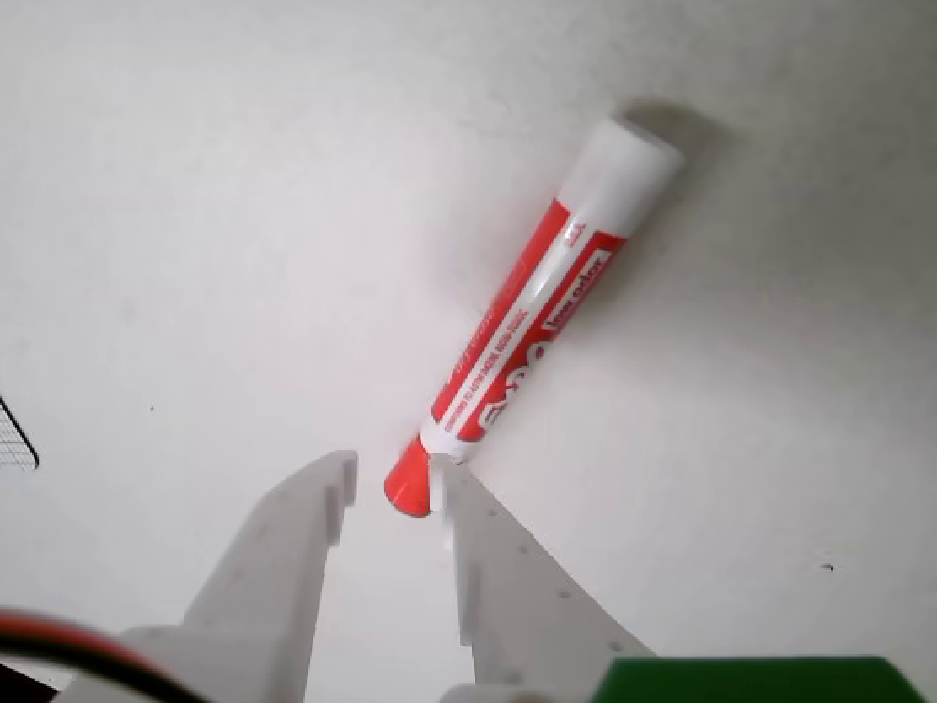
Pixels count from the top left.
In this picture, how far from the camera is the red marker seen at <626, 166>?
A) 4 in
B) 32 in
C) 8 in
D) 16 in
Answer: A
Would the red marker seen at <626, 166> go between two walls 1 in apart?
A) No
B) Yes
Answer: B
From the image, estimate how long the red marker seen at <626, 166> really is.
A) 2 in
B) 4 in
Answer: B
